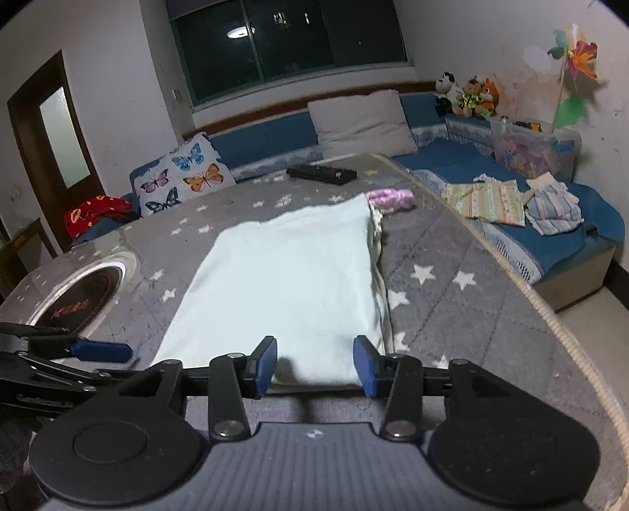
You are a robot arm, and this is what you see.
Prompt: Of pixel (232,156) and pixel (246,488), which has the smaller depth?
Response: Going with pixel (246,488).

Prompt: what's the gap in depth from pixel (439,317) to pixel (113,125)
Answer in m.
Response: By about 1.420 m.

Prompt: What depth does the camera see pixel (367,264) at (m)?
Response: Close to 0.210 m.

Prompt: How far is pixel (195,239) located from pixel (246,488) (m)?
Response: They're about 0.428 m apart.

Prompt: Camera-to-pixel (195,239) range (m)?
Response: It's 0.421 m away.

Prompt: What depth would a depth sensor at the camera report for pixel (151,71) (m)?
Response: Pixel (151,71) sits about 1.461 m away.

